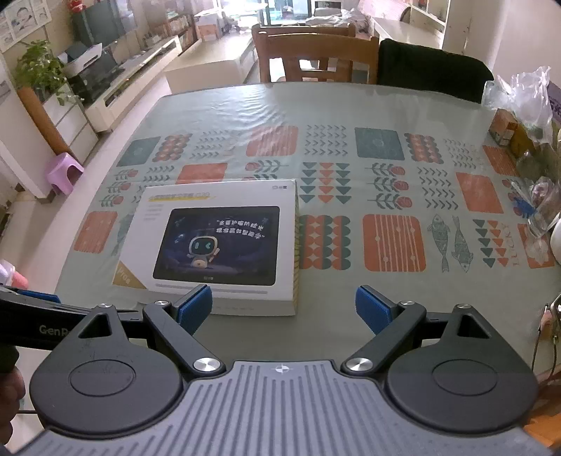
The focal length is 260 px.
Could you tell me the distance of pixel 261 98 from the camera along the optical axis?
64.5 cm

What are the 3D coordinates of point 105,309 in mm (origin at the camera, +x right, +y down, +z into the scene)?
(-64, 30, 76)

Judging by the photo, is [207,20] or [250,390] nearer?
[250,390]

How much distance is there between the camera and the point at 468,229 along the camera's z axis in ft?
1.245

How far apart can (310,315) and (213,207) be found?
198mm

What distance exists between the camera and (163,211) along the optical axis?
36.4 centimetres

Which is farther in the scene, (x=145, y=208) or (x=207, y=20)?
(x=207, y=20)

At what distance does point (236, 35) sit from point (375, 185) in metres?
2.773

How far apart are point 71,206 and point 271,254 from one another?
208.0cm

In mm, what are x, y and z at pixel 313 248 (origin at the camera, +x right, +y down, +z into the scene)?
(46, 32, 392)

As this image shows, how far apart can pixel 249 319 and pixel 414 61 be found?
2.866ft

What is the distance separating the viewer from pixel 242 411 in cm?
4.3

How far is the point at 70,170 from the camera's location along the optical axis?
168.7cm

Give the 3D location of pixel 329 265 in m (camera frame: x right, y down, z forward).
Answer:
(0.067, 0.055, 0.376)

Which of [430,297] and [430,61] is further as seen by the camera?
[430,61]

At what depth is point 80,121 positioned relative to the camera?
1712 mm

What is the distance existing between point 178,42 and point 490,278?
3.918 m

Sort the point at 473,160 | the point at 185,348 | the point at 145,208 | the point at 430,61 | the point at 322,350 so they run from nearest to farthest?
1. the point at 185,348
2. the point at 322,350
3. the point at 145,208
4. the point at 473,160
5. the point at 430,61

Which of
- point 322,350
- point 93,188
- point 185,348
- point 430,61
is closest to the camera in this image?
point 185,348

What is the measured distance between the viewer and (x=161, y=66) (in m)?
2.496

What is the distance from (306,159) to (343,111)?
200 millimetres

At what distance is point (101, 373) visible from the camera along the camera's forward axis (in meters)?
0.045

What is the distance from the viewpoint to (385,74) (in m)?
0.706
